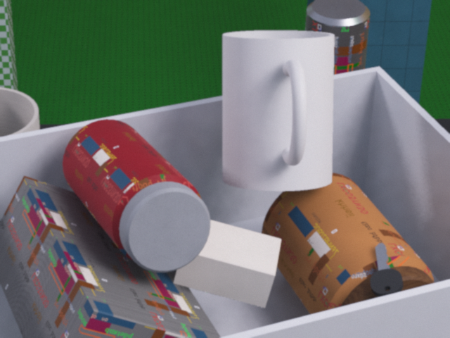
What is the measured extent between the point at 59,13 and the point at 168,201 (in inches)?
106.95

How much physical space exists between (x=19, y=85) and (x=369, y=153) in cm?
216.3

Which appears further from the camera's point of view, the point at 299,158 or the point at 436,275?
the point at 436,275

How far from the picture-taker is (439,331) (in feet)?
2.55

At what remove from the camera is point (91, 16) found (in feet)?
11.16

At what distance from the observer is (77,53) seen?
10.587 ft

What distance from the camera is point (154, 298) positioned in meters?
0.79

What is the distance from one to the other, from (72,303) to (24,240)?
0.324 feet

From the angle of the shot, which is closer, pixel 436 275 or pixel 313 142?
pixel 313 142

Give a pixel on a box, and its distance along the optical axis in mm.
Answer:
(233, 265), 813 mm

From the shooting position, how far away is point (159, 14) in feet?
11.23

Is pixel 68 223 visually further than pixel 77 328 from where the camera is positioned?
Yes

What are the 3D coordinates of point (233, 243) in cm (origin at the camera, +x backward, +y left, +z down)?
(-83.1, -0.6, 5.0)

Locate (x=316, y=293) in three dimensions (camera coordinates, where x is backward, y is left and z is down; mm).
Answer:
(-852, -62, 85)

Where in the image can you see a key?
(384, 275)

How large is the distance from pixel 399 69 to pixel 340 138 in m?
1.37

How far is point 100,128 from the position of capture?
868 mm

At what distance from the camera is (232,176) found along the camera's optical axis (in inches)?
34.20

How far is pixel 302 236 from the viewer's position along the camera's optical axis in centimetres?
87.7
